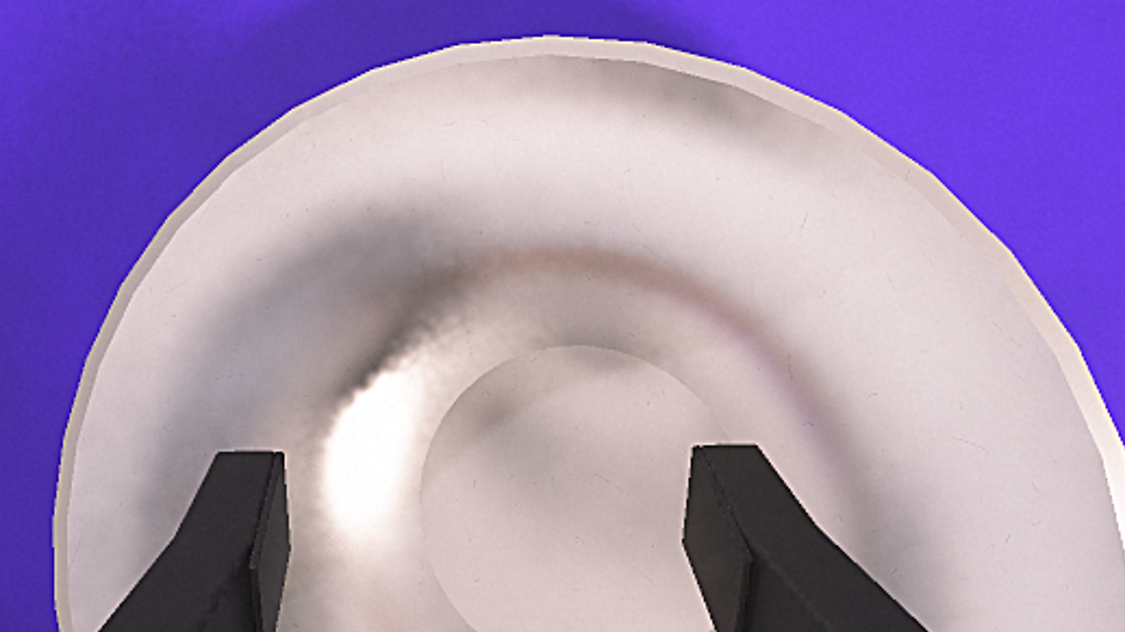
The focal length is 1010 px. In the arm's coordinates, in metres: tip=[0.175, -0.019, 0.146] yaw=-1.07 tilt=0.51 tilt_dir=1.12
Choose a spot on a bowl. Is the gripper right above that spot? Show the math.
Bowl: at (550, 405)
Spot straight below the gripper: (553, 445)
Offset right in the picture ~ 0.000 m
Offset up in the picture ~ 0.008 m
Picture right, in the arm's axes = (cos(yaw), sin(yaw)) = (cos(-1.07), sin(-1.07)) = (0.480, -0.877)
Picture up, in the arm's axes = (-sin(yaw), cos(yaw)) = (0.877, 0.480)
Move = offset right * picture right + offset up * picture up = 0.000 * (0.480, -0.877) + 0.008 * (0.877, 0.480) = (0.007, 0.004) m
Goal = tip + move = (0.175, -0.019) + (0.007, 0.004) = (0.182, -0.015) m
Distance to move = sqrt(0.007**2 + 0.004**2) = 0.008 m
Lined up (within 0.02 m)? 0.008 < 0.02, so yes
